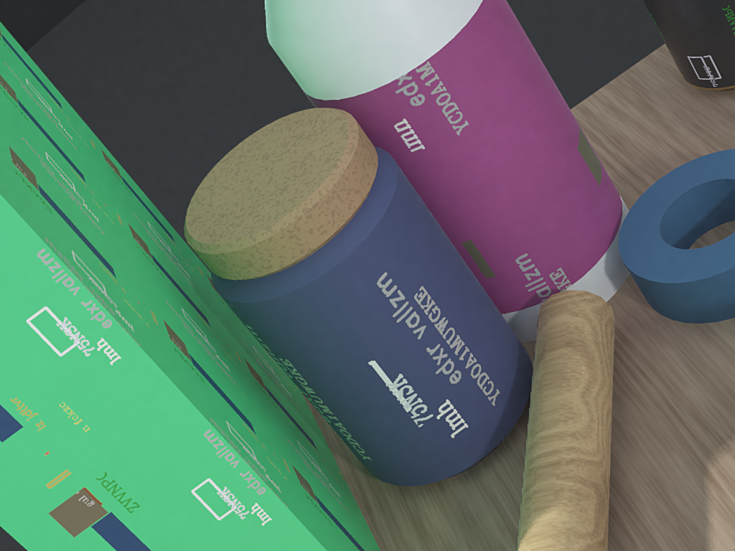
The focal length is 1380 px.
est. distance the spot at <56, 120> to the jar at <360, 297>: 11.1 cm
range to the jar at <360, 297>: 40.1 cm
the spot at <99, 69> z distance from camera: 278.2 cm
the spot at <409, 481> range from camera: 44.7 cm
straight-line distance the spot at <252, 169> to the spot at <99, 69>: 244.6 cm
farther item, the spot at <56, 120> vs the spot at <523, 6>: The spot at <523, 6>
